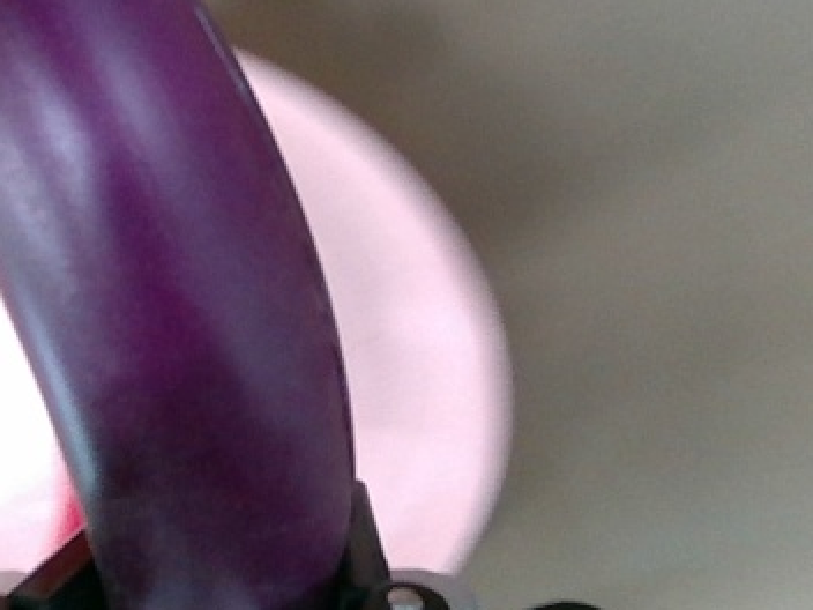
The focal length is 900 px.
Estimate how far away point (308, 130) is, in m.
0.190
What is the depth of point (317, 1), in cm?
19.9
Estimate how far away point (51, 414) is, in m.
0.111
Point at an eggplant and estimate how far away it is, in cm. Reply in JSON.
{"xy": [105, 135], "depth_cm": 9.4}
